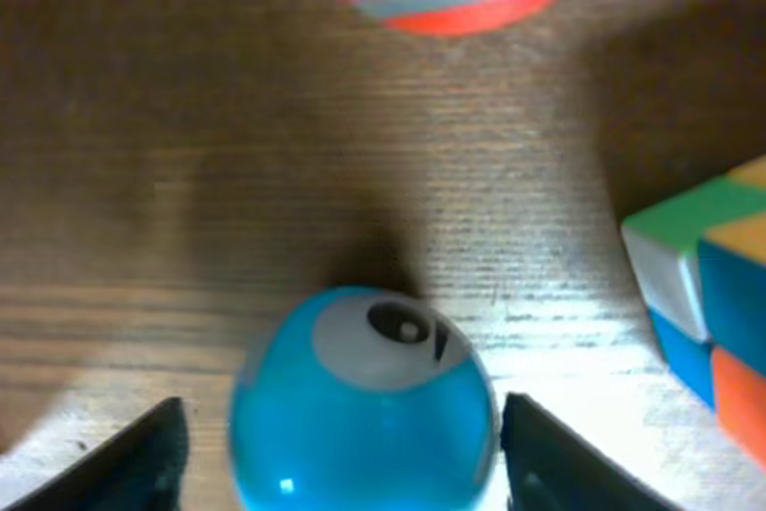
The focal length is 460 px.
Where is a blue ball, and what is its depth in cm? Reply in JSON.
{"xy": [362, 433], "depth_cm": 7.8}
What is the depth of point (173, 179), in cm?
12.2
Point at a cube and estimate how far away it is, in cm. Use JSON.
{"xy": [665, 229], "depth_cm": 10.2}
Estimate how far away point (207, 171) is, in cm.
12.0
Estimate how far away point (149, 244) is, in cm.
12.9
